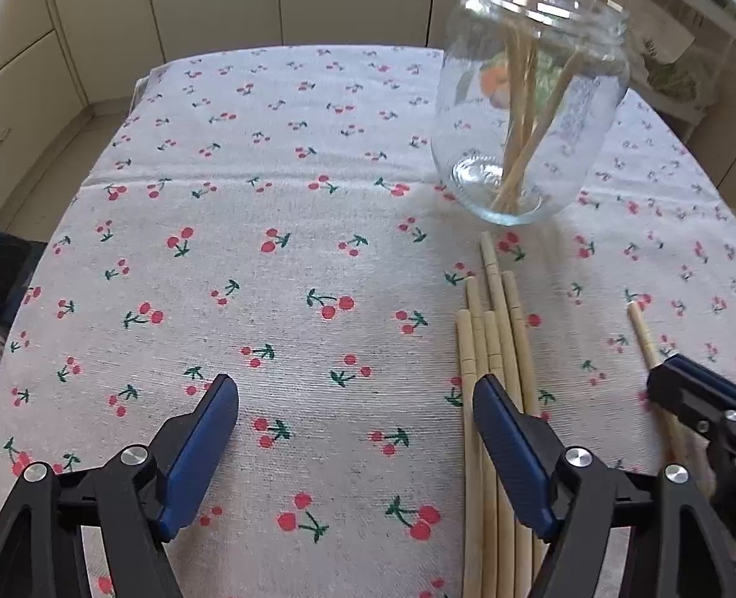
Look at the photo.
<question>I'd like to know the distance between the spot at x=258, y=355 and the spot at x=139, y=155. Answer in cm. Roughly is fine.</question>
<answer>16 cm</answer>
<question>Estimate the real-world distance between the spot at x=150, y=341 and the spot at x=261, y=327. Answer in cm. Roughly is fine.</question>
<answer>5 cm</answer>
<question>The spot at x=139, y=155 or the spot at x=261, y=327, which one's closer?</question>
<answer>The spot at x=261, y=327</answer>
<question>Estimate the distance from the camera to the spot at x=258, y=355. Answer in cm. Roughly is fine.</question>
<answer>14 cm</answer>
<question>Please tell me the depth of the spot at x=332, y=387 as seen from the camera. Answer in cm. Roughly is fine.</question>
<answer>13 cm</answer>
<question>In this picture, how far from the camera is the spot at x=348, y=434 in cm? Roughly is fine.</question>
<answer>12 cm</answer>
<question>How far is the spot at x=495, y=554 from the spot at x=348, y=434 in cm? Roughly is fine.</question>
<answer>7 cm</answer>
<question>Which is the more distant of the spot at x=495, y=554 and the spot at x=150, y=341?</question>
<answer>The spot at x=150, y=341</answer>
